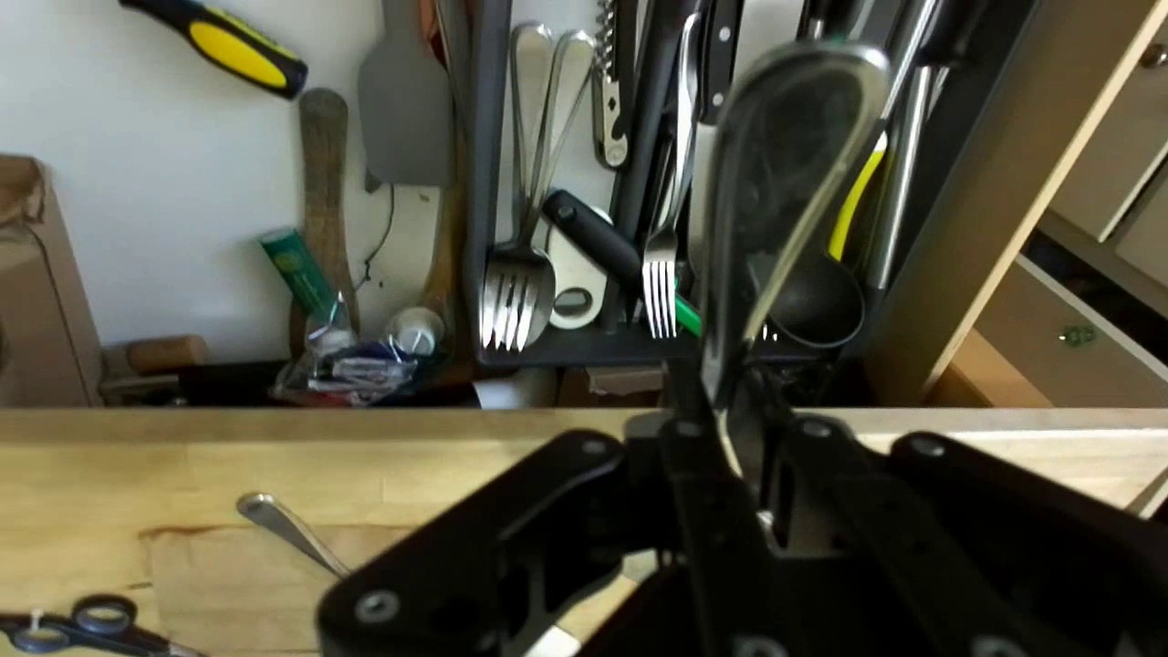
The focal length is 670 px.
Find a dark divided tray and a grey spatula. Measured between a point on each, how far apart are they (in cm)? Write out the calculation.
Dark divided tray: at (586, 348), depth ≈ 51.0 cm
Grey spatula: at (403, 83), depth ≈ 39.6 cm
Gap in the image plane ≈ 19.2 cm
Depth gap = 51.0 - 39.6 = 11.4 cm
Total distance = sqrt(gap in the image plane^2 + depth gap^2) = sqrt(19.2^2 + 11.4^2) = 22.3 cm
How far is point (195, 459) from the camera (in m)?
0.31
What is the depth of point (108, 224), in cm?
43.0
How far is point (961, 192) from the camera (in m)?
0.48
